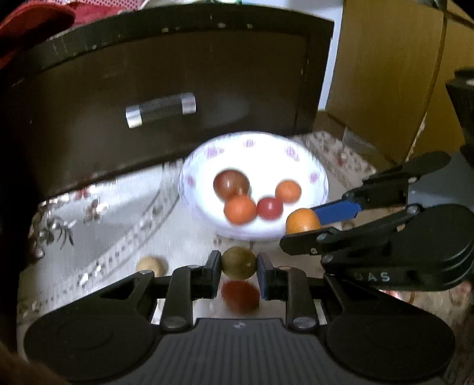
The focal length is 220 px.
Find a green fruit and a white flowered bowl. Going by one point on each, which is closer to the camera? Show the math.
Green fruit: at (239, 261), depth ~ 14.0 cm
White flowered bowl: at (269, 158), depth ~ 30.9 cm
Compare the depths: 14.0 < 30.9
Closer to the camera: green fruit
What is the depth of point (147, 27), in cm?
16.7
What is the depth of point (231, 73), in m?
0.26
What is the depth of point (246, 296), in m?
0.17
